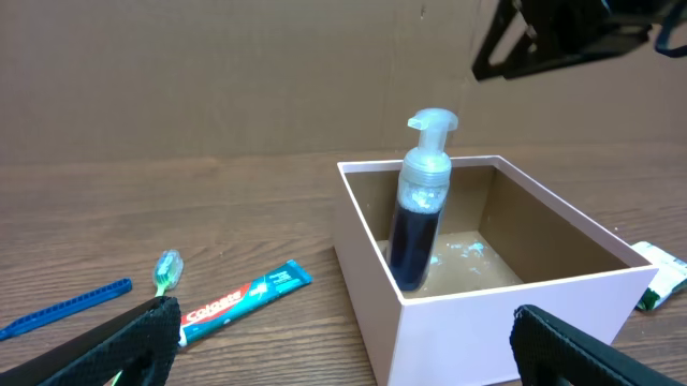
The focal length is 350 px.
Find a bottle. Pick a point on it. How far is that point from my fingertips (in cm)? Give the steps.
Where the fingertips would meet: at (340, 317), depth: about 9.5 cm
Bottle: at (421, 204), depth: about 29.1 cm
Forward = object depth - fingertip depth = 29.1 - 9.5 = 19.6 cm
Right of the fingertips: about 6.5 cm
Down from the fingertips: about -2.5 cm
Distance = sqrt(forward^2 + right^2 + down^2) = sqrt(19.6^2 + 6.5^2 + (-2.5)^2) = 20.8 cm
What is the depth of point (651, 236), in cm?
43.2
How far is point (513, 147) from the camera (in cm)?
68.6
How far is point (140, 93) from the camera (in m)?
0.517
